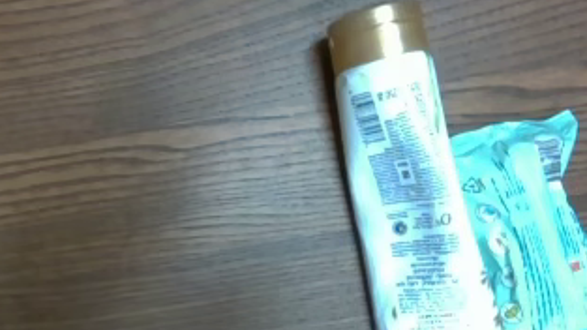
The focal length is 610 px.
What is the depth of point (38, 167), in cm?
33.7
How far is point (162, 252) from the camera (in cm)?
34.3
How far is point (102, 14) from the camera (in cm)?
33.1
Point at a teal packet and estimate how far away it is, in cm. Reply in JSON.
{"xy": [546, 280], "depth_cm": 31.9}
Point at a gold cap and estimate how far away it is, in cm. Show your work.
Position in the image: (376, 32)
Edge pixels: (331, 48), (422, 20)
Apparent span = sqrt((422 - 331)**2 + (48 - 20)**2) = 95 px
Real span ~ 4.6 cm
Depth = focal length * real span / apparent span = 610 * 4.6 / 95 = 29.5 cm
